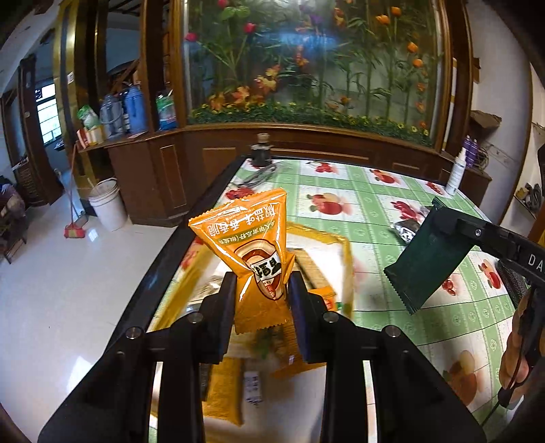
the dark jar @ <262, 152> range from camera ... 0.562 metres
the table @ <392, 191> range from camera ... 0.485 metres
the yellow tray @ <344, 245> range from camera ... 0.283 metres
pixel <248, 182> range from camera ... 0.478 metres
the orange snack packet @ <254, 245> range from camera ... 0.120 metres
pixel <277, 251> range from camera ... 0.120 metres
